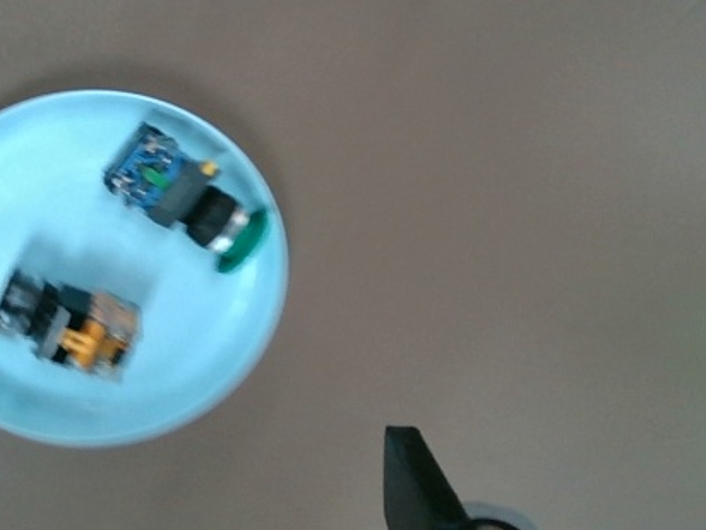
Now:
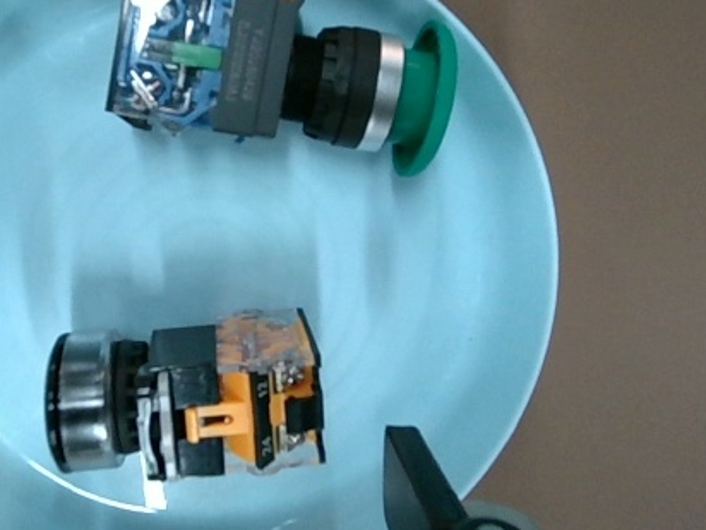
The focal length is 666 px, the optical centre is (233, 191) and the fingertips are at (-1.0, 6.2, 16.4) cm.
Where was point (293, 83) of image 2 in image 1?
[192, 210]
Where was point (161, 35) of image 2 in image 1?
[145, 161]
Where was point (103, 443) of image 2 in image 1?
[13, 329]
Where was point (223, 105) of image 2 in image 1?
[158, 208]
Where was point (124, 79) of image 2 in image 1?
[116, 170]
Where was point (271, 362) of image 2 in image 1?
[114, 325]
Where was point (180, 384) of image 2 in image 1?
[66, 316]
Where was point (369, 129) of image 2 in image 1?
[213, 242]
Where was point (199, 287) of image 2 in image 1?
[92, 270]
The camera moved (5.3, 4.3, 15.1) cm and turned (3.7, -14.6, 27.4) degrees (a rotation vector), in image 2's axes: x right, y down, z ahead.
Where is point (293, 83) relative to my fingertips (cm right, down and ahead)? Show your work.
In image 1: (192, 210)
Lens distortion: small
Corrected for the turn = (192, 210) rotated by (-3.7, 14.6, -27.4) degrees = (381, 229)
Parallax in y = 229 - 83 = 146 px
Pixels from centre = 229 - 191 = 38 px
Depth = (focal length × move down - pixels from centre × move ahead) / parallax = (666 × 4.3 - 38 × 15.1) / 146 = (2863.8 - 573.8) / 146 = 2290 / 146 = 15.7 cm
Right of the camera = (x - centre x) × depth / focal length = (293 - 233) × 15.7 / 666 = 1.4 cm
Down from the camera = (y - centre y) × depth / focal length = (83 - 191) × 15.7 / 666 = -2.5 cm
Offset = (right, down, depth) - fingertips = (1.4, -2.5, 15.7) - (-1.0, 6.2, 16.4) = (2.4, -8.7, -0.7) cm
Would closing now pinch that exact spot? no
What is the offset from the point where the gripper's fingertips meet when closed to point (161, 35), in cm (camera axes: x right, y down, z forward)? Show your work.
In image 1: (145, 161)
Lens distortion: small
Corrected for the turn = (145, 161) rotated by (-3.7, 14.6, -27.4) degrees = (315, 206)
Parallax in y = 206 - 35 = 171 px
Pixels from centre = 206 - 191 = 15 px
Depth = (focal length × move down - pixels from centre × move ahead) / parallax = (666 × 4.3 - 15 × 15.1) / 171 = (2863.8 - 226.5) / 171 = 2637.3 / 171 = 15.4 cm
Right of the camera = (x - centre x) × depth / focal length = (161 - 233) × 15.4 / 666 = -1.7 cm
Down from the camera = (y - centre y) × depth / focal length = (35 - 191) × 15.4 / 666 = -3.6 cm
Offset = (right, down, depth) - fingertips = (-1.7, -3.6, 15.4) - (-1.0, 6.2, 16.4) = (-0.7, -9.8, -1.0) cm
Would closing now pinch that exact spot? no
